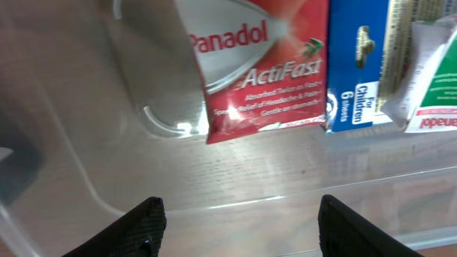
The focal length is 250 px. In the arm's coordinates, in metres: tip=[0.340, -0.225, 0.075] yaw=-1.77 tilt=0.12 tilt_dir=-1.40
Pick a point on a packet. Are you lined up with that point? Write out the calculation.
Packet: at (430, 107)
Spot straight below the gripper: (222, 122)
Offset right in the image ≈ 0.101 m
Offset up in the image ≈ 0.029 m
Image right, in the arm's axes = (cos(yaw), sin(yaw)) = (cos(-1.77), sin(-1.77)) = (-0.198, -0.980)
Image up, in the arm's axes = (-sin(yaw), cos(yaw)) = (0.980, -0.198)
Move = offset right * image right + offset up * image up = 0.101 * (-0.198, -0.980) + 0.029 * (0.980, -0.198) = (0.008, -0.105) m
Goal = tip + move = (0.340, -0.225) + (0.008, -0.105) = (0.348, -0.330) m
Distance to move = sqrt(0.008^2 + (-0.105)^2) = 0.105 m
Lined up (within 0.02 m)? 0.105 >= 0.02, so no
